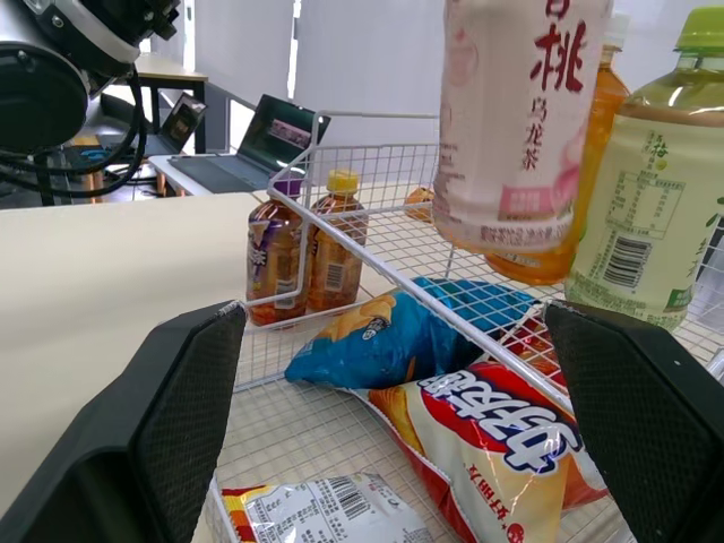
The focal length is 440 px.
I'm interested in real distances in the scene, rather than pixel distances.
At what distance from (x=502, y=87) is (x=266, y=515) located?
0.240m

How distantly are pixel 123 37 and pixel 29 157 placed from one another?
103 millimetres

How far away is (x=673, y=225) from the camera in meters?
0.207

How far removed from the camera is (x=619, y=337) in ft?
0.246

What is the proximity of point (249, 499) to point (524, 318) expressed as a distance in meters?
0.235

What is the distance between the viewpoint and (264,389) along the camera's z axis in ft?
1.263

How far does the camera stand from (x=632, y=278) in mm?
223

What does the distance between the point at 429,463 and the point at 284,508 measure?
9.4 centimetres

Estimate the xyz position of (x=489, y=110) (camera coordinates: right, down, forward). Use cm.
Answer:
(5.0, -6.6, 17.5)

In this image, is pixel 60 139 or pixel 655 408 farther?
pixel 60 139

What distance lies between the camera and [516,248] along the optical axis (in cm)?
19.5

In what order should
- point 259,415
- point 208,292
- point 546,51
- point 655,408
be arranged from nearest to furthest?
point 655,408 < point 546,51 < point 259,415 < point 208,292

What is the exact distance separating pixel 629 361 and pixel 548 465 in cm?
22.2

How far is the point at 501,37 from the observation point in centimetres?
16.1

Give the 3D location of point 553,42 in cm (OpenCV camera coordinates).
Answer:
(6.9, -8.4, 15.8)

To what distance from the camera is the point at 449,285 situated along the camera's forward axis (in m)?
0.380

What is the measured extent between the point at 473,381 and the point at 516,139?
18.5 cm

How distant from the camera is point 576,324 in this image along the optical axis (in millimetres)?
90

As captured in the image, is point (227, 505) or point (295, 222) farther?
point (295, 222)

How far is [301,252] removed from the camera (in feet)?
1.421

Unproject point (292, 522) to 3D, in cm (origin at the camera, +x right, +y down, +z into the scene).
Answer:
(-3.8, 13.4, 23.8)

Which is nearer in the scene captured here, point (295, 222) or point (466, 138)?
point (466, 138)

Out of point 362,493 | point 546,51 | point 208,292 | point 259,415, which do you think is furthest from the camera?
point 208,292
